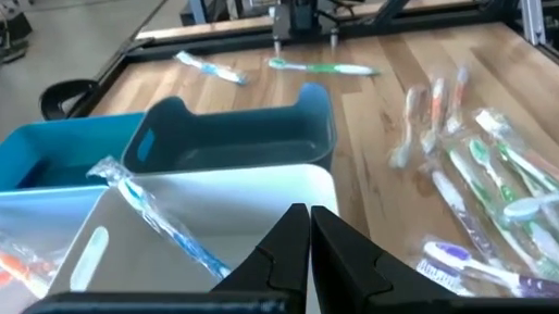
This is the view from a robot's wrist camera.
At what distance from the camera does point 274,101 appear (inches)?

21.5 in

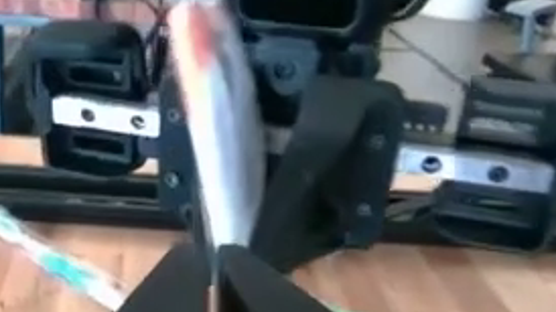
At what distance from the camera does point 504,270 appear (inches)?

24.7 in

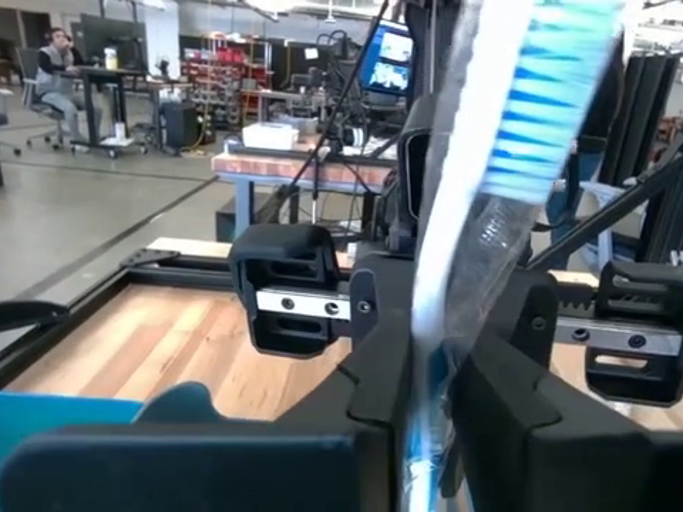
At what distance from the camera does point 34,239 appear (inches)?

127.8 in

